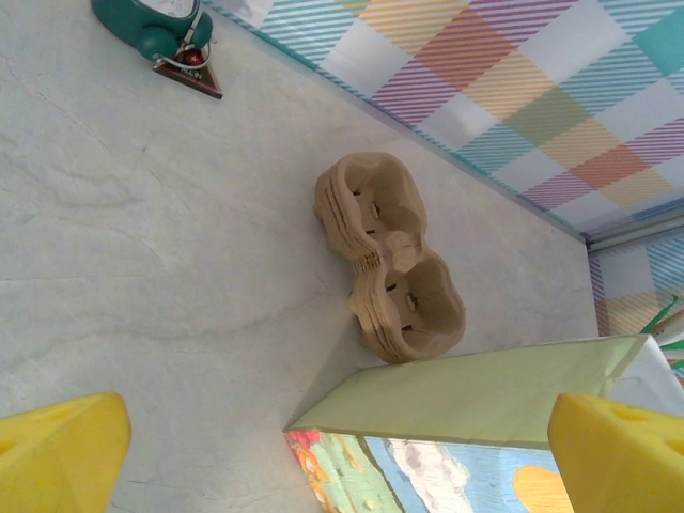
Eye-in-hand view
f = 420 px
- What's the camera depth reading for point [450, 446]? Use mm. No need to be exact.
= 224
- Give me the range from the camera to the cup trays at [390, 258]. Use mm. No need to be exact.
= 408
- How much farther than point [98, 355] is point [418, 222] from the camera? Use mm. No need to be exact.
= 129
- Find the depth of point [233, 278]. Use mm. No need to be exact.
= 393
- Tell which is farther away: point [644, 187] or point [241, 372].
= point [644, 187]
